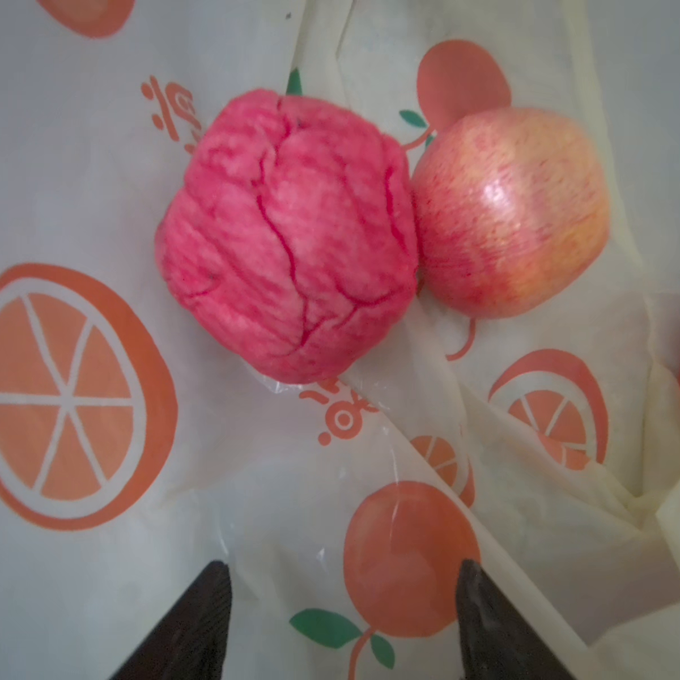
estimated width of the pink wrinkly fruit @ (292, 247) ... 68 millimeters.
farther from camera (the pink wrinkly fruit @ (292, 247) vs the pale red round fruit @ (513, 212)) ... The pale red round fruit.
